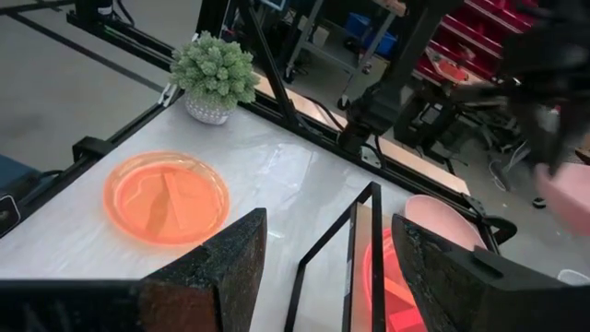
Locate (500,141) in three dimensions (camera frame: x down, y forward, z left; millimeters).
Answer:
(-318, 3489, -2408)

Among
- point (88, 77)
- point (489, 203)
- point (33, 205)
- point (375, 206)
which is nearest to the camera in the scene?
point (375, 206)

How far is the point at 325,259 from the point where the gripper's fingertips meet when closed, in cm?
35.2

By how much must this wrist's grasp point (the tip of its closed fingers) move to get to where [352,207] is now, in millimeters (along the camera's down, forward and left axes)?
(25, 219, -52)

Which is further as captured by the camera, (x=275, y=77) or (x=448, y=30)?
(x=448, y=30)

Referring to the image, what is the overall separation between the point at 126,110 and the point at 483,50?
3793mm

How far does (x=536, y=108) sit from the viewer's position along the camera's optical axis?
268mm

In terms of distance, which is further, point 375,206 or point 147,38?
point 147,38

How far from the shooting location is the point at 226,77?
1.554ft

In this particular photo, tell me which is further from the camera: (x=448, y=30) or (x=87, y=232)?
(x=448, y=30)

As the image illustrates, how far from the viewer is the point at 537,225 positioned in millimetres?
2664

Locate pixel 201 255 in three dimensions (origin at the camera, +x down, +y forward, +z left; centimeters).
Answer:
(2.0, 7.0, 2.2)

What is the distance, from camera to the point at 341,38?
9.526 ft

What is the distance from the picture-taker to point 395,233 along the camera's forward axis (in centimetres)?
10.3

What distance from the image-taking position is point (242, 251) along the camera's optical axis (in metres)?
0.077

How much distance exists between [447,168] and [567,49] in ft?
9.092

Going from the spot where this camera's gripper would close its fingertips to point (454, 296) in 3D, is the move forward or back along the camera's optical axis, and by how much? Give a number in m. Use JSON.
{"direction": "back", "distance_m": 0.040}

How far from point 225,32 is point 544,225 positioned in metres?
3.333

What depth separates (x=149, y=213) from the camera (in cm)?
36.9

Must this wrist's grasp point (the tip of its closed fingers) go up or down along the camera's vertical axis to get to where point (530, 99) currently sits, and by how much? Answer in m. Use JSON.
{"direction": "up", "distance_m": 0.082}

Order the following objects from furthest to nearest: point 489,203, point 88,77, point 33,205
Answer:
point 489,203 > point 88,77 > point 33,205

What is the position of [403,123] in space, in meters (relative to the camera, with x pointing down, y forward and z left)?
(-0.432, 2.839, -1.026)

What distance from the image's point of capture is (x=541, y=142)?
0.875 feet

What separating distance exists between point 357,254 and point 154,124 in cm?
38.9

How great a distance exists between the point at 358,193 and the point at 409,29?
31.2cm

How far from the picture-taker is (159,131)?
483 mm

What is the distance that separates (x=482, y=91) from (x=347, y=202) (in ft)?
0.963
